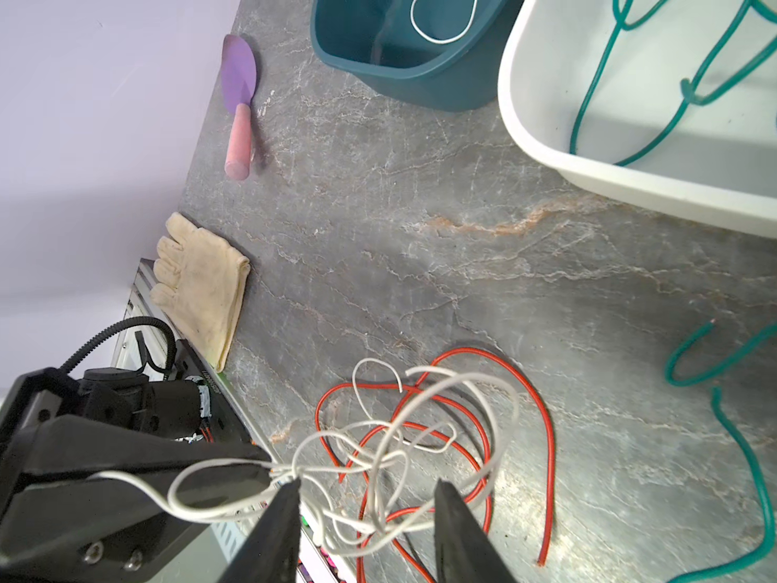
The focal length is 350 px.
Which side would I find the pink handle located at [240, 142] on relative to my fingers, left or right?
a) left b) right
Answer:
a) left
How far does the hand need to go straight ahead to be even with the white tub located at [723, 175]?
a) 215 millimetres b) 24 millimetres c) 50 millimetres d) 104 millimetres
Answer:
d) 104 millimetres
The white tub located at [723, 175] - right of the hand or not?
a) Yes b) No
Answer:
a) Yes
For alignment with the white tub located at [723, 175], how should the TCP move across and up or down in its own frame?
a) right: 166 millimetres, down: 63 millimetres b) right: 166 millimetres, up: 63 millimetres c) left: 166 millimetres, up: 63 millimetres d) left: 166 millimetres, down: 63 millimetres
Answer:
b) right: 166 millimetres, up: 63 millimetres
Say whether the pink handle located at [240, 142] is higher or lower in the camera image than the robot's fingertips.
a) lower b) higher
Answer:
b) higher
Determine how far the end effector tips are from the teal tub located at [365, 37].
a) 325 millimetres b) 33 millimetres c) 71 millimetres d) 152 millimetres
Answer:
a) 325 millimetres
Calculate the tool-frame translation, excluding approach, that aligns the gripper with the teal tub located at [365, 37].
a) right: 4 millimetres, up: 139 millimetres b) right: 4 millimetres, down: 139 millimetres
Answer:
a) right: 4 millimetres, up: 139 millimetres
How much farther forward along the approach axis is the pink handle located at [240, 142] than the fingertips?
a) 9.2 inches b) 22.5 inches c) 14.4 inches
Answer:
c) 14.4 inches
